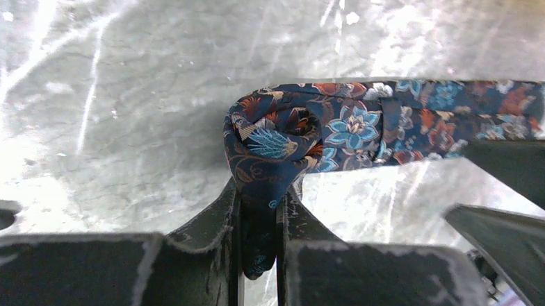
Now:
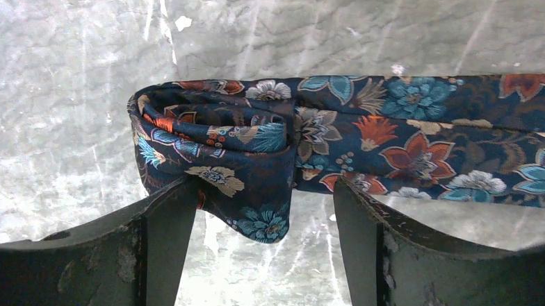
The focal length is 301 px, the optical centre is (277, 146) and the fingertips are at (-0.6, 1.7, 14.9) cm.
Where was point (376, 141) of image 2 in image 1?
[427, 126]
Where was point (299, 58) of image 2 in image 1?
[411, 58]
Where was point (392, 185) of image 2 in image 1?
[426, 154]
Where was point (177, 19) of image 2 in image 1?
[348, 13]
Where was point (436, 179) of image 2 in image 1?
[446, 148]
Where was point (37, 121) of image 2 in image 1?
[172, 104]
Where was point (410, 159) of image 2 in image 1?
[437, 136]
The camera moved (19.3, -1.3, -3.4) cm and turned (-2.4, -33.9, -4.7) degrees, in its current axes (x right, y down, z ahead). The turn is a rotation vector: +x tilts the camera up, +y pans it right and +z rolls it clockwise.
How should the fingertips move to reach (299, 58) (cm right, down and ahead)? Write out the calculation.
In image 1: (411, 58)
Lens distortion: small
Without the rotation = (411, 58) rotated by (2.4, 33.9, 4.7) degrees = (782, 3)
Disparity in x = 782 - 299 = 483 px
Pixels from centre = 782 - 277 = 505 px
Depth = (focal length * move right - pixels from centre * move ahead) / disparity = (301 * 19.3 - 505 * (-3.4)) / 483 = (5809.3 - (-1717)) / 483 = 7526.3 / 483 = 15.6 cm
Right of the camera = (x - centre x) * depth / focal length = (299 - 277) * 15.6 / 301 = 1.1 cm
Down from the camera = (y - centre y) * depth / focal length = (58 - 146) * 15.6 / 301 = -4.6 cm
Offset = (right, down, depth) - fingertips = (1.1, -4.6, 15.6) - (-0.6, 1.7, 14.9) = (1.7, -6.3, 0.7) cm
Between the fingers? no
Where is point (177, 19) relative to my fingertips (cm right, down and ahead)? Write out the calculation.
In image 1: (348, 13)
Lens distortion: small
Without the rotation = (348, 13) rotated by (2.4, 33.9, 4.7) degrees = (628, -49)
Disparity in x = 628 - 177 = 451 px
Pixels from centre = 628 - 277 = 351 px
Depth = (focal length * move right - pixels from centre * move ahead) / disparity = (301 * 19.3 - 351 * (-3.4)) / 451 = (5809.3 - (-1193.4)) / 451 = 7002.7 / 451 = 15.5 cm
Right of the camera = (x - centre x) * depth / focal length = (177 - 277) * 15.5 / 301 = -5.1 cm
Down from the camera = (y - centre y) * depth / focal length = (19 - 146) * 15.5 / 301 = -6.5 cm
Offset = (right, down, depth) - fingertips = (-5.1, -6.5, 15.5) - (-0.6, 1.7, 14.9) = (-4.5, -8.2, 0.6) cm
Between the fingers? no
